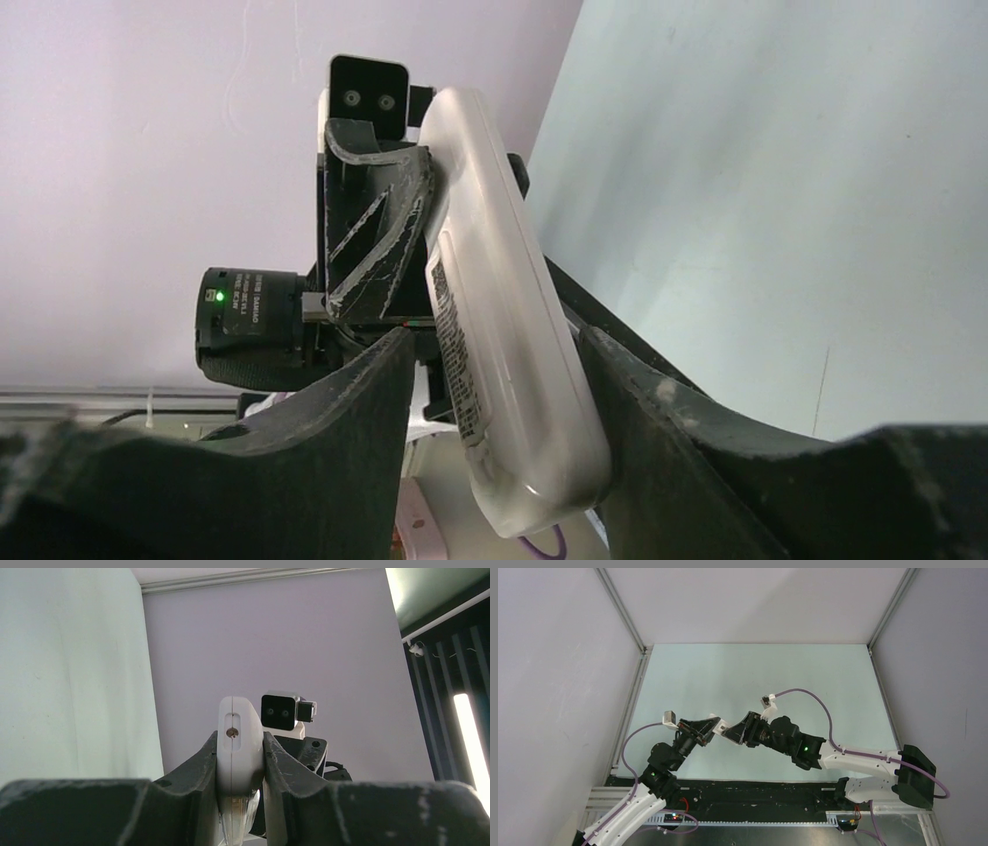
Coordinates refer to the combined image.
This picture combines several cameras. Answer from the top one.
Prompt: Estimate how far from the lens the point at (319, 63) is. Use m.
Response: I'd estimate 0.551 m.

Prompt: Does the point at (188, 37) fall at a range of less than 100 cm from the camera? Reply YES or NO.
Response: YES

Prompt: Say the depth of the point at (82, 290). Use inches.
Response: Depth: 22.0 in.

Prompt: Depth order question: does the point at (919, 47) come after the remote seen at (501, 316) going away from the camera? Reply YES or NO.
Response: YES

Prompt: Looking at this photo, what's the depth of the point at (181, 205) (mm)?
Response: 558 mm.

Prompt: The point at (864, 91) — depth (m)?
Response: Roughly 0.287 m.

